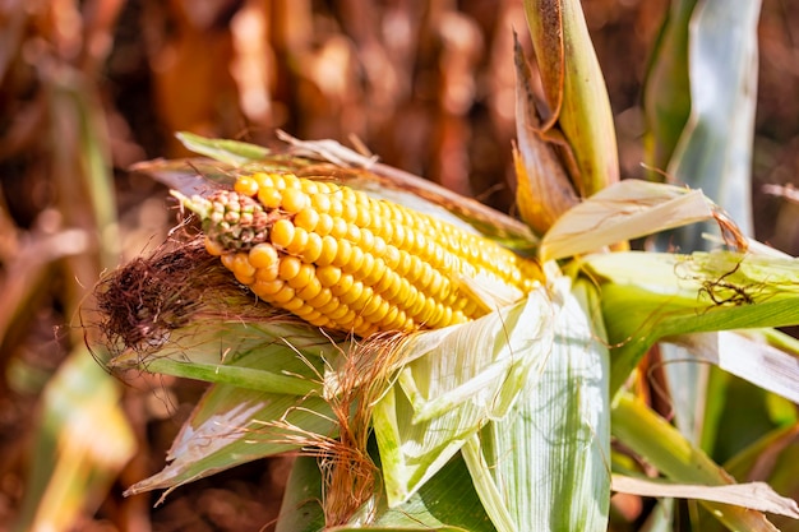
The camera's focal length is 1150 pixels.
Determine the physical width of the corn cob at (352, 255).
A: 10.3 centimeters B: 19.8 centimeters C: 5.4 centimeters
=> C
